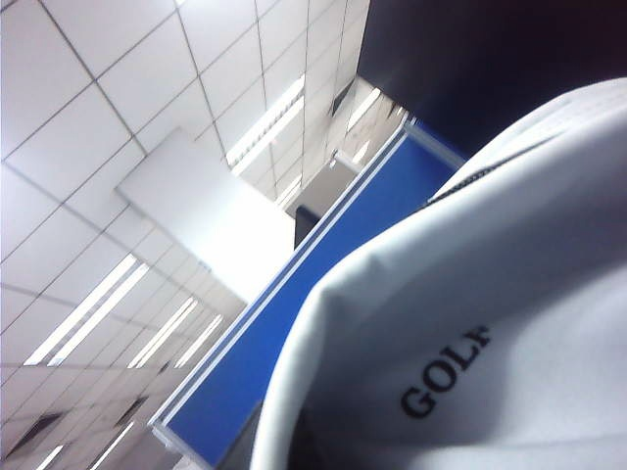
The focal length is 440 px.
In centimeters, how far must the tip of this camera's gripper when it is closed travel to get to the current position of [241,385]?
48.6

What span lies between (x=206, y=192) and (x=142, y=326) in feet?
4.472

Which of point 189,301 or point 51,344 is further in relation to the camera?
point 189,301

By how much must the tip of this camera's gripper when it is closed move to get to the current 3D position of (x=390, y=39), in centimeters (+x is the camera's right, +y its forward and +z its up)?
(8.0, 34.9, 23.0)

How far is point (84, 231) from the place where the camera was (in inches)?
82.08

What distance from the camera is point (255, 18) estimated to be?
2156 mm

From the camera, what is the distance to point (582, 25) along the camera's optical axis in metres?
0.299

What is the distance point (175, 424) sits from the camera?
0.533 metres

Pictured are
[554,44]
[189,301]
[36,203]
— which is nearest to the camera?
[554,44]

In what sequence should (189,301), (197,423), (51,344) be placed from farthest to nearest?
(189,301), (51,344), (197,423)

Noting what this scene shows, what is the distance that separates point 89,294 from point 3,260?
60.9 cm

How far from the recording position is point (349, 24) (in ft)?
9.377

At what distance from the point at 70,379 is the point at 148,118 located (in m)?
1.727

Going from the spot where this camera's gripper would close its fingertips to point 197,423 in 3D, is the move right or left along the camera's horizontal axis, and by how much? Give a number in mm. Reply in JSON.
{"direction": "left", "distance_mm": 136}

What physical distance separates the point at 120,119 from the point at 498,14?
1.840m

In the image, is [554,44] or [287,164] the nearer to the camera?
[554,44]

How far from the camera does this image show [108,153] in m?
1.931

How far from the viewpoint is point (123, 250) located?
2386 mm

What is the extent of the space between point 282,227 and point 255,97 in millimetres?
894

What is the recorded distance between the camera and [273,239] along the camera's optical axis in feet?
6.825

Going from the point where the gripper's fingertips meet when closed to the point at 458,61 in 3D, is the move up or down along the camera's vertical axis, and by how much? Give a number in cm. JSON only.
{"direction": "up", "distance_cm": 19.4}

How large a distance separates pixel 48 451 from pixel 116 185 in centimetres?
211.3

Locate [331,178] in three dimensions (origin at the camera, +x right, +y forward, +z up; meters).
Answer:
(0.062, 2.213, 0.274)

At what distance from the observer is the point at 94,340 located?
2.677 metres

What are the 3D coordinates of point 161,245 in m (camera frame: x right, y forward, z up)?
(-0.924, 2.610, -0.068)

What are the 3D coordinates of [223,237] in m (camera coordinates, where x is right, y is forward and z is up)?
(-0.445, 2.079, -0.018)

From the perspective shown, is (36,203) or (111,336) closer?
(36,203)
